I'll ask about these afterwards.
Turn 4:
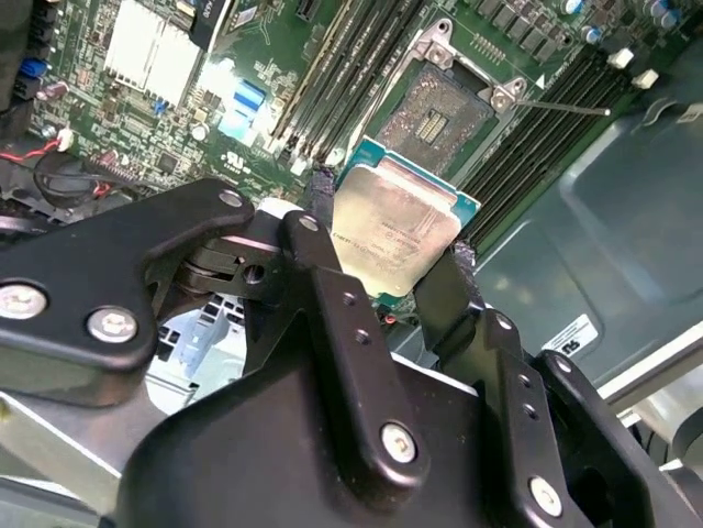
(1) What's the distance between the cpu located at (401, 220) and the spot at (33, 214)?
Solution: About 27.6 centimeters.
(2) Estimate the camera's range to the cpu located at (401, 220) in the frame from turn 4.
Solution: About 14.0 centimeters.
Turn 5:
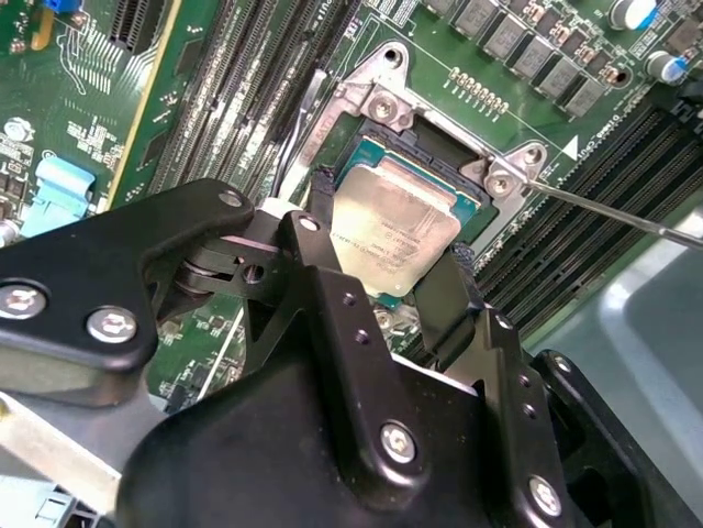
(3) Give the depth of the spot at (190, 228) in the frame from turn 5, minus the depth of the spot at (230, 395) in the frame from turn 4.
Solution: 2.4 centimeters.
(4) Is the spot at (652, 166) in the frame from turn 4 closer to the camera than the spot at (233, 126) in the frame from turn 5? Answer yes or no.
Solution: No.
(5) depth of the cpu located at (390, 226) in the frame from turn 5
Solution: About 14.4 centimeters.
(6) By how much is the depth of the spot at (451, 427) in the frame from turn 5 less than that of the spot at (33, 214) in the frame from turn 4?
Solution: 21.2 centimeters.
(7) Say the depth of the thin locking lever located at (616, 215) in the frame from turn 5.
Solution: About 11.0 centimeters.
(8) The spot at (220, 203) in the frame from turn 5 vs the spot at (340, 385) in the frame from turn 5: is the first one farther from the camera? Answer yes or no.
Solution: Yes.
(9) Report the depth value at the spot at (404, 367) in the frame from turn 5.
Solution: About 8.6 centimeters.
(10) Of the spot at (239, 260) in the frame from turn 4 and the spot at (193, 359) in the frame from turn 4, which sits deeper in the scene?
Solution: The spot at (193, 359) in the frame from turn 4.
